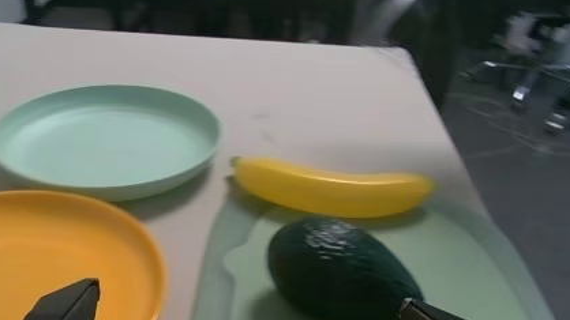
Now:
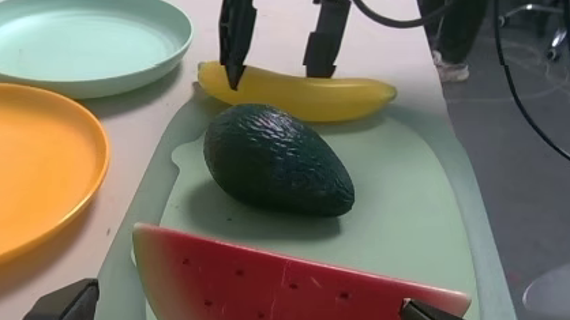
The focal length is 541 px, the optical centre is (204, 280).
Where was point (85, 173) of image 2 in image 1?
[140, 288]
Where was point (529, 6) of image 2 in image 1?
[490, 63]
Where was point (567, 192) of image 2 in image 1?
[553, 242]
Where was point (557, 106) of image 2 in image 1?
[530, 159]
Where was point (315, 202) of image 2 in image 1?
[389, 315]
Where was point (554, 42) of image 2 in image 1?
[516, 96]
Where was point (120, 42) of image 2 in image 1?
[147, 138]
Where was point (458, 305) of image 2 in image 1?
out of view
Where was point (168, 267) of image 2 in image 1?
out of view
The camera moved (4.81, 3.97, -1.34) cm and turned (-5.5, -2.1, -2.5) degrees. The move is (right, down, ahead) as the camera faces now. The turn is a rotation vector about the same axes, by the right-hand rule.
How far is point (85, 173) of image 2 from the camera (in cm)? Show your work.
Same point in image 1: (140, 288)
Lens distortion: small
With the camera's turn undone = (140, 288) rotated by (5.5, 2.1, 2.5) degrees = (161, 234)
Disparity in x = 161 − 85 = 76 px
Pixels from centre = 161 − 204 = -43 px
Depth = (focal length × move right − pixels from centre × move ahead) ÷ disparity = (541 × 4.81 − (-43) × (-1.34)) ÷ 76 = (2602.21 − 57.62) ÷ 76 = 2544.59 ÷ 76 = 33.5 cm
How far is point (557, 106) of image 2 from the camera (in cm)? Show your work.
Same point in image 1: (530, 159)
Lens distortion: small
With the camera's turn undone = (530, 159) rotated by (5.5, 2.1, 2.5) degrees = (573, 115)
Disparity in x = 573 − 557 = 16 px
Pixels from centre = 573 − 204 = 369 px
Depth = (focal length × move right − pixels from centre × move ahead) ÷ disparity = (541 × 4.81 − 369 × (-1.34)) ÷ 16 = (2602.21 − (-494.46)) ÷ 16 = 3096.67 ÷ 16 = 193.5 cm
